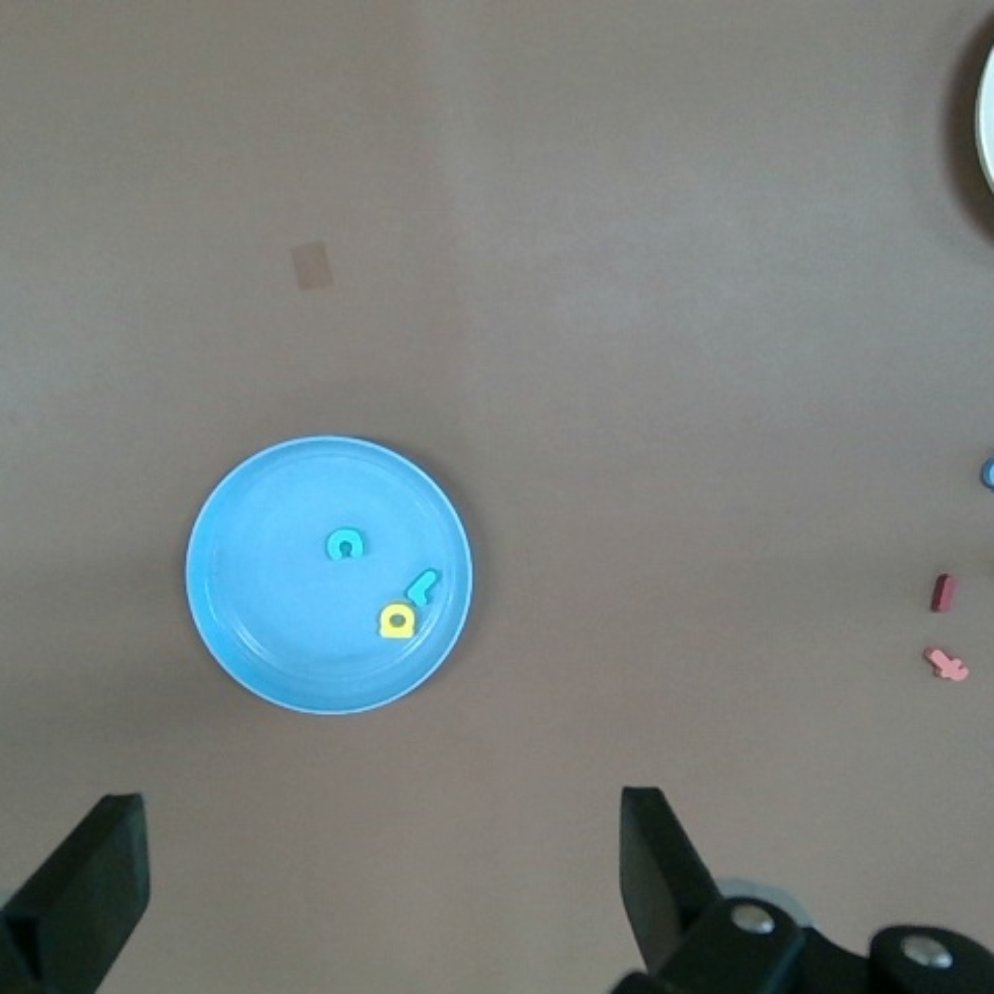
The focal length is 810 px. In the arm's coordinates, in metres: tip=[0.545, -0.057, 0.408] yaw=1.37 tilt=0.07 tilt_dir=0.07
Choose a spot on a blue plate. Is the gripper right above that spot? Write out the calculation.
Blue plate: at (255, 599)
Going straight down, the gripper lands at: (414, 506)
Offset right in the image ≈ -0.114 m
Offset up in the image ≈ -0.065 m
Image right, in the arm's axes = (cos(yaw), sin(yaw)) = (cos(1.37), sin(1.37)) = (0.199, 0.980)
Image up, in the arm's axes = (-sin(yaw), cos(yaw)) = (-0.980, 0.199)
Move = offset right · image right + offset up · image up = -0.114 · (0.199, 0.980) + (-0.065) · (-0.980, 0.199) = (0.041, -0.125) m
New position = tip + move = (0.545, -0.057) + (0.041, -0.125) = (0.586, -0.182) m
Distance to move = √(0.041² + (-0.125)²) = 0.132 m
Lined up (within 0.02 m)? 0.132 ≥ 0.02, so no
